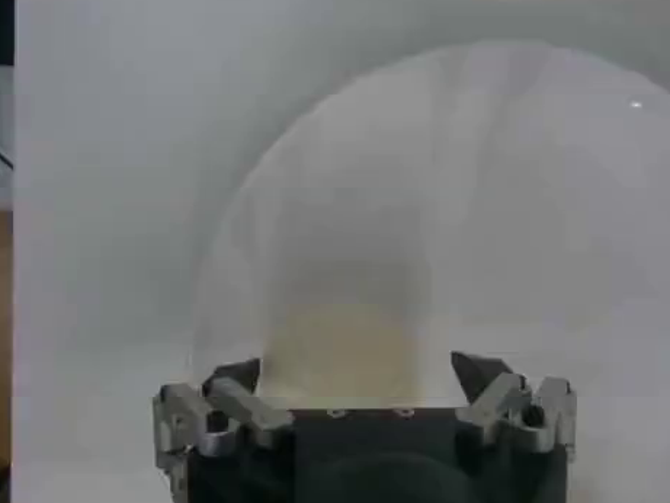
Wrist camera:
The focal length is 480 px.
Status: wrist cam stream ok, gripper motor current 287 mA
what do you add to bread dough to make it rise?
Yeast
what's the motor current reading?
287 mA
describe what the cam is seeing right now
A black gripper with metal linkages is over a large, pale round object on a white surface, and the image is a bit blurry.
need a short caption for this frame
Gripper above pale round object
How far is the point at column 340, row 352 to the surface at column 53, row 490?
17.3 cm
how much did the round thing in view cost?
Can't tell from a photo
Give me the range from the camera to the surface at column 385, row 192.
24.5 cm
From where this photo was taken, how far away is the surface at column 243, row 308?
24.6 cm
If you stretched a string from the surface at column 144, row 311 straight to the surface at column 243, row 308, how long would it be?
5.3 cm
